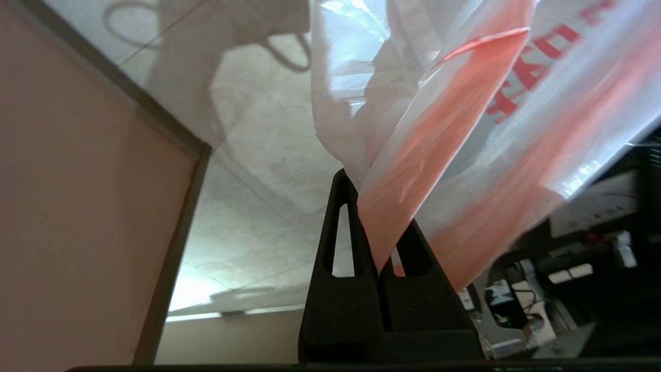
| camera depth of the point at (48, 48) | 36 cm. |
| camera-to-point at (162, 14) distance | 39 cm. |
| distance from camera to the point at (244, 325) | 110 cm. |
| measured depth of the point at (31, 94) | 32 cm. |
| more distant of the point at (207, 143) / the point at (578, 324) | The point at (207, 143). |
